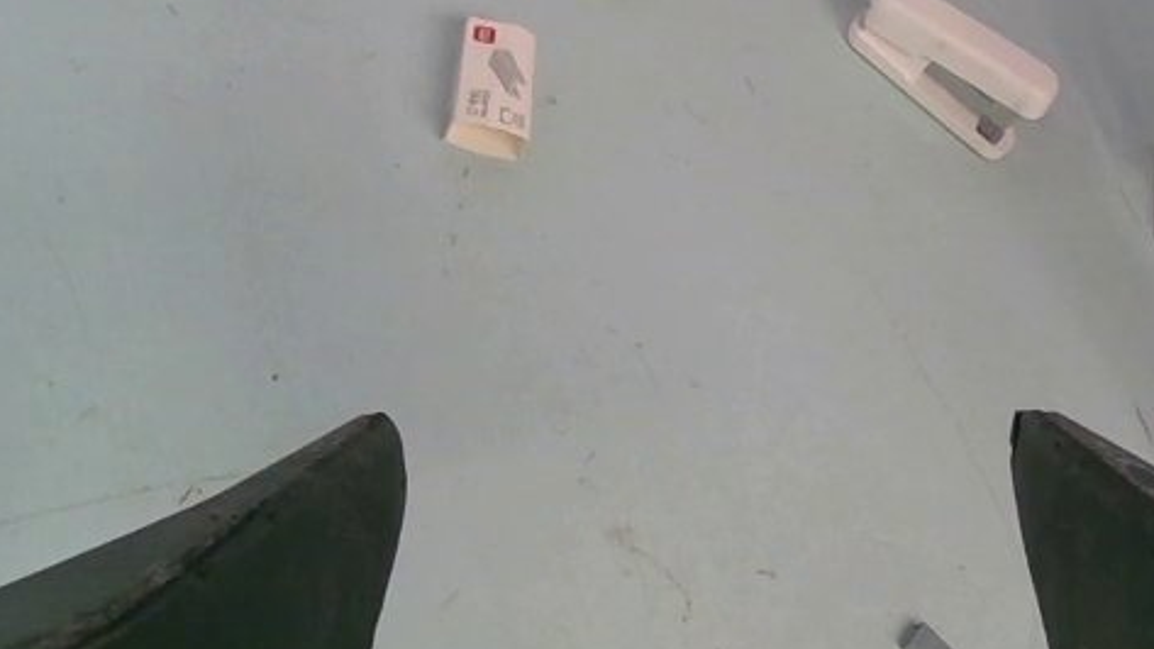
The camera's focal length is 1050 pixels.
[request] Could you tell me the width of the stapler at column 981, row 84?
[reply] about 4.9 centimetres
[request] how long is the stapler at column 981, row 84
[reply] about 9.5 centimetres
